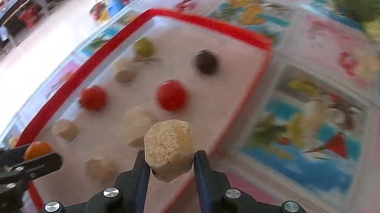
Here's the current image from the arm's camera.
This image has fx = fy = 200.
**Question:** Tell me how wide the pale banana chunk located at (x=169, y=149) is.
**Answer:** 2.8 cm

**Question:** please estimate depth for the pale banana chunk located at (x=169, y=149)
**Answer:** 10.7 cm

